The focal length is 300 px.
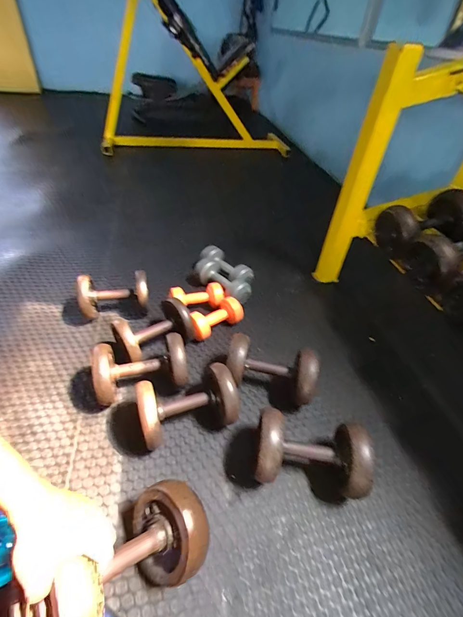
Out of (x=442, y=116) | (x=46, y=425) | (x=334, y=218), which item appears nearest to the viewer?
(x=46, y=425)

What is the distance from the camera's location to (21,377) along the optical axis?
0.768m

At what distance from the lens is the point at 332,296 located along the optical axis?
1.087m

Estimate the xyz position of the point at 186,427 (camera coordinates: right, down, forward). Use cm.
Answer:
(-11.0, 28.6, 72.3)

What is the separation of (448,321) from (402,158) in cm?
91.2

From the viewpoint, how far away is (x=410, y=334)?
870mm

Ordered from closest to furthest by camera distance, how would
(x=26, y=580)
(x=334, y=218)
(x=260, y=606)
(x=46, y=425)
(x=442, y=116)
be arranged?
1. (x=26, y=580)
2. (x=260, y=606)
3. (x=46, y=425)
4. (x=334, y=218)
5. (x=442, y=116)

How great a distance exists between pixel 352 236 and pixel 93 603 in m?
1.096

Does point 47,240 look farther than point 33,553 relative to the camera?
Yes

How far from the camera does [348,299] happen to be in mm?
1054

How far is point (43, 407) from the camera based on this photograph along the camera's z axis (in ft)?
2.344

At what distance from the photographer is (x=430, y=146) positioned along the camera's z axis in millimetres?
1289

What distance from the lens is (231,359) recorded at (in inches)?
29.27

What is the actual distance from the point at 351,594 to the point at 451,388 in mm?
501

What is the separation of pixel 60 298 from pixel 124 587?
0.813 metres

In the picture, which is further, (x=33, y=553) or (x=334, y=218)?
(x=334, y=218)

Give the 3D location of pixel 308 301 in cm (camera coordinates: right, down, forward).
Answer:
(28.5, -2.6, 111.1)

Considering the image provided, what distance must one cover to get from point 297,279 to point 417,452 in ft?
2.170

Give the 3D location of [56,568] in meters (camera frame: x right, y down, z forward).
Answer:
(-0.191, 0.282, 0.326)

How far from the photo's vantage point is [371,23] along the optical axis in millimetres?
1490

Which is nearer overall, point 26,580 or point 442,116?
point 26,580

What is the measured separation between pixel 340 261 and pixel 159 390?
2.588 feet

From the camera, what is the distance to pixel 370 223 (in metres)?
1.006
